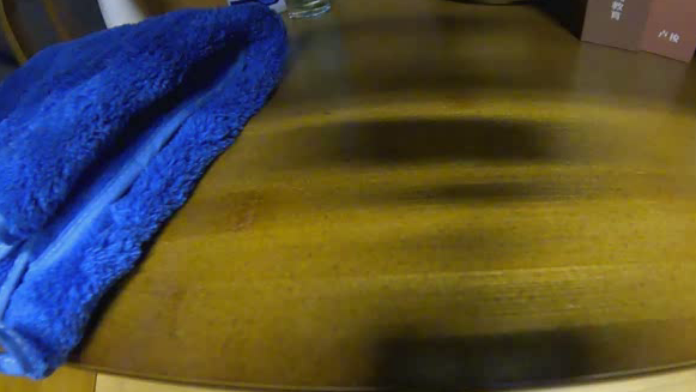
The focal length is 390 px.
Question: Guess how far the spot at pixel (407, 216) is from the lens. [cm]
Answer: About 11.3 cm

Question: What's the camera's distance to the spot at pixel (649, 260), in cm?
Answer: About 8.5 cm

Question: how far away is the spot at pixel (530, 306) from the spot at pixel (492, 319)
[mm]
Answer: About 11 mm

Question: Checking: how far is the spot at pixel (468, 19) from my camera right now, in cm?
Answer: About 21.3 cm

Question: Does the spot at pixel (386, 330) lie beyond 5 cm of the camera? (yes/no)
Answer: Yes

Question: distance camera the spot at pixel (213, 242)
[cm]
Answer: About 12.3 cm

